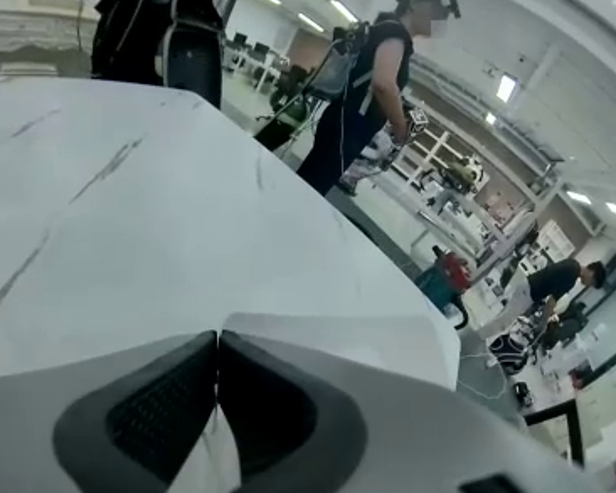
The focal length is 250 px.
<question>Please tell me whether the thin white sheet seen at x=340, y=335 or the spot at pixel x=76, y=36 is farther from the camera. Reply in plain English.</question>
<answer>Probably the spot at pixel x=76, y=36.</answer>
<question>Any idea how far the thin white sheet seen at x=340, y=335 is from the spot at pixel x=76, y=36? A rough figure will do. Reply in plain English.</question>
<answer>Around 1912 millimeters, point to point.</answer>
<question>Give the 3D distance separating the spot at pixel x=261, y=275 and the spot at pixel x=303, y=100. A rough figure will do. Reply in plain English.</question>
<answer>I get 1062 millimeters.</answer>
